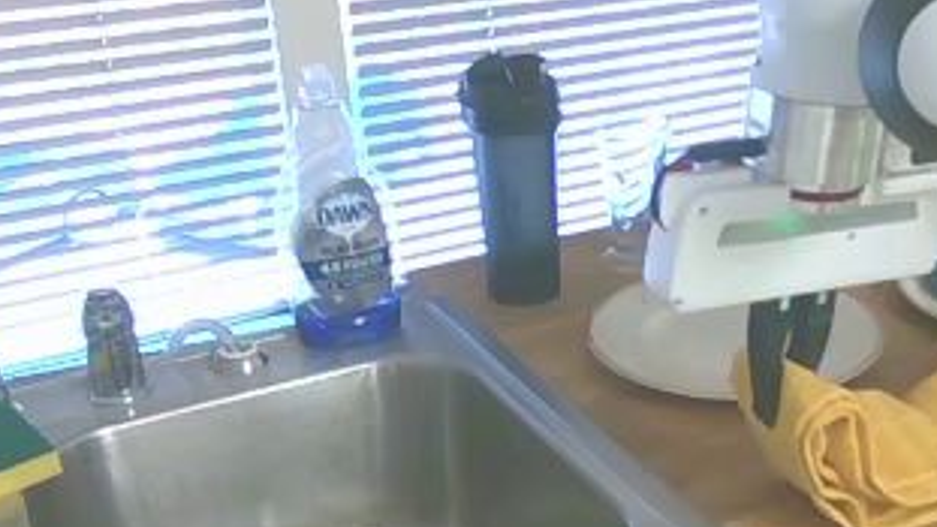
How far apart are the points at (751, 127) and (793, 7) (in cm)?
7.6
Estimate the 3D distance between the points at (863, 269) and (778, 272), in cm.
6.3
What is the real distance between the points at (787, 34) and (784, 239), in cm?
12.3
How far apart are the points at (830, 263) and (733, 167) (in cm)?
9.4
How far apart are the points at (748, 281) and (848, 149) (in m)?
0.099
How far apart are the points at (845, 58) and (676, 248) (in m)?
0.139
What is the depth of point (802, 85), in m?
0.657
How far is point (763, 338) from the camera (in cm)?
75.7
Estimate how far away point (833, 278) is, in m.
0.739
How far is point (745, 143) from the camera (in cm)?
70.0
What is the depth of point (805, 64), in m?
0.653
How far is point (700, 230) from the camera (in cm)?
68.2
